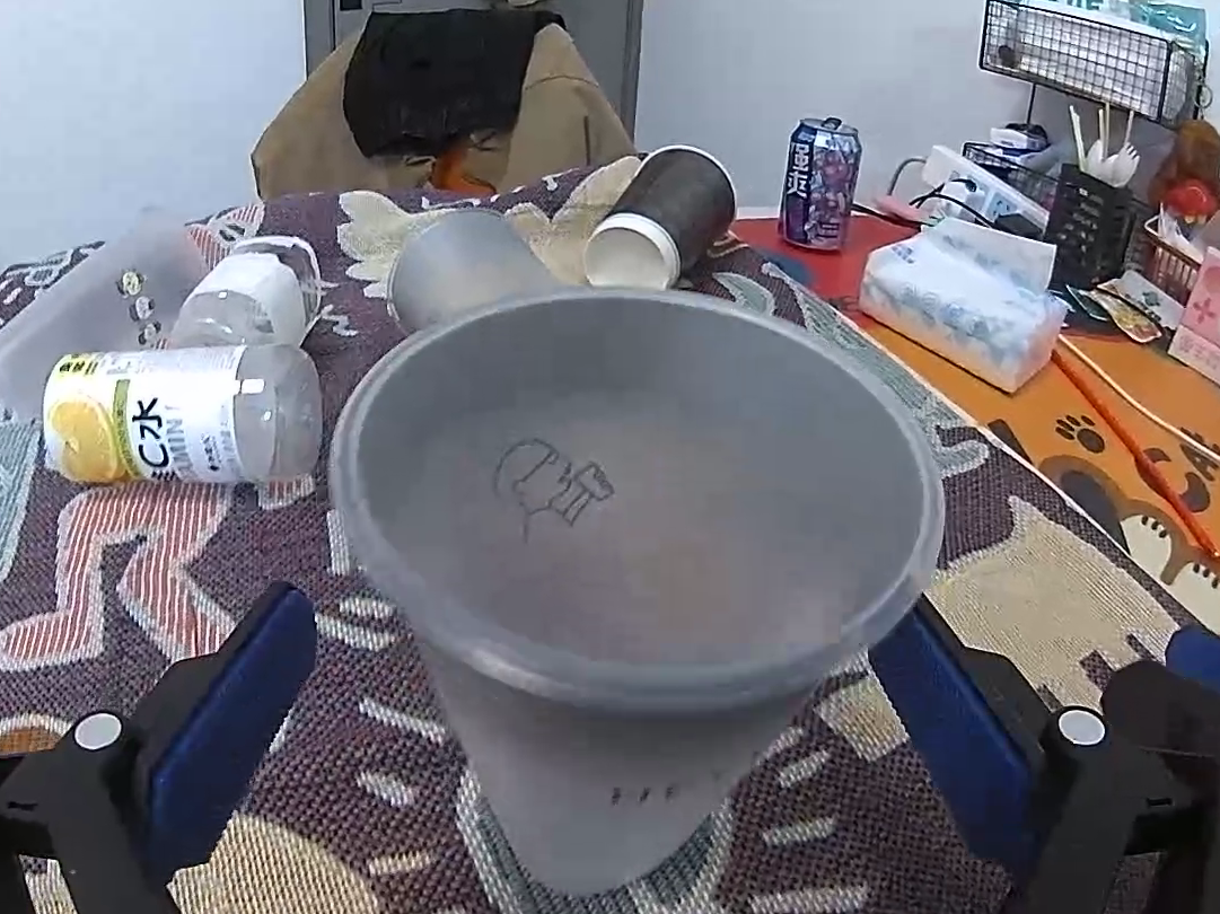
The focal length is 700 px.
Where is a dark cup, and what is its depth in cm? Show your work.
Position in the image: (678, 205)
Edges: (621, 198), (702, 257)
Span in the image = √((702 − 621)² + (257 − 198)²) = 100 px
Real span ≈ 6.9 cm
Depth = focal length × real span ÷ span in the image = 700 × 6.9 ÷ 100 = 48.3 cm
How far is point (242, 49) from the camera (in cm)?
138.1
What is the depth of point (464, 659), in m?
0.068
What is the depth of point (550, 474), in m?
0.130
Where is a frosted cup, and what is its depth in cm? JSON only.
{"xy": [465, 261], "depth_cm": 34.1}
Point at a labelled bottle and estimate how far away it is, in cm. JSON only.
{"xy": [208, 414], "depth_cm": 25.9}
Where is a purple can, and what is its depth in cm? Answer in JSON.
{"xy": [823, 149], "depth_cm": 54.5}
